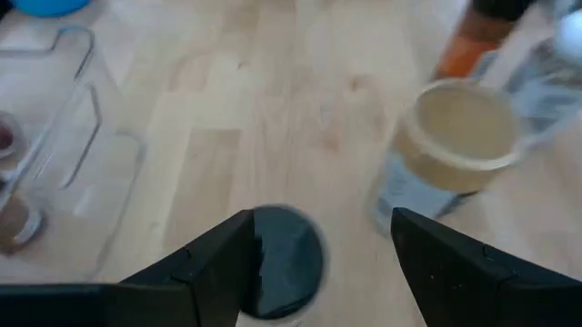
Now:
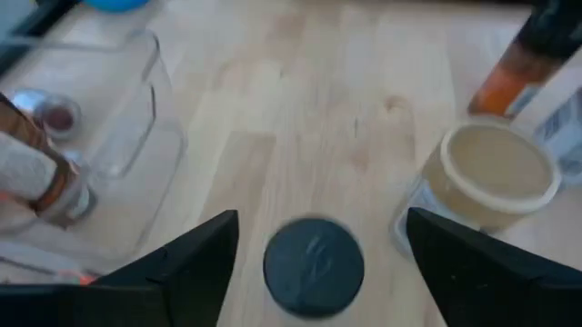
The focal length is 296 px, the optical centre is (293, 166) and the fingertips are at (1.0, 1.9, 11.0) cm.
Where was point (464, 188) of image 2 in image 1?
[433, 153]
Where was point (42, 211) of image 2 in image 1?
out of view
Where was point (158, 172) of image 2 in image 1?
[115, 181]
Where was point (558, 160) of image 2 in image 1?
[522, 117]
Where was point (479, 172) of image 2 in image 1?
[448, 135]
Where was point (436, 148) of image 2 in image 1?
[403, 114]
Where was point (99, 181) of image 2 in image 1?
[45, 199]
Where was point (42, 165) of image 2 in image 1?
out of view
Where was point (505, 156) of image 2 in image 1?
[472, 116]
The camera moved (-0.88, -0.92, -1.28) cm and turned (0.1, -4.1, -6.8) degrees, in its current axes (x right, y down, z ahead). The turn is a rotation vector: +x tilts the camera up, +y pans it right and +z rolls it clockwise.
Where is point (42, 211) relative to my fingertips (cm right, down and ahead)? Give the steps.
In image 1: out of view, so can't triangulate
Estimated depth ≈ 22.5 cm
Right of the camera ≈ -19.4 cm
Down from the camera ≈ 3.4 cm
From the fingertips = (right, down, depth) − fingertips = (-19.4, 3.4, 22.5) − (1.0, 1.9, 11.0) = (-20.4, 1.5, 11.5) cm
Between the fingers? no
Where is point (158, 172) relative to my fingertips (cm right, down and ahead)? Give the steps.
In image 1: (115, 181)
Lens distortion: small
Corrected for the turn = (115, 181) rotated by (-0.1, 4.1, 6.8) degrees = (142, 162)
Parallax in x = 142 − 158 = -16 px
Pixels from centre = 142 − 293 = -151 px
Depth = (focal length × move right − pixels from centre × move ahead) ÷ parallax = (296 × (-0.88) − (-151) × (-1.28)) ÷ (-16) = (-260.48 − 193.28) ÷ (-16) = -453.76 ÷ (-16) = 28.4 cm
Right of the camera = (x − centre x) × depth ÷ focal length = (158 − 293) × 28.4 ÷ 296 = -13.0 cm
Down from the camera = (y − centre y) × depth ÷ focal length = (172 − 166) × 28.4 ÷ 296 = 0.6 cm
From the fingertips = (right, down, depth) − fingertips = (-13.0, 0.6, 28.4) − (1.0, 1.9, 11.0) = (-14.0, -1.3, 17.4) cm
Between the fingers? no
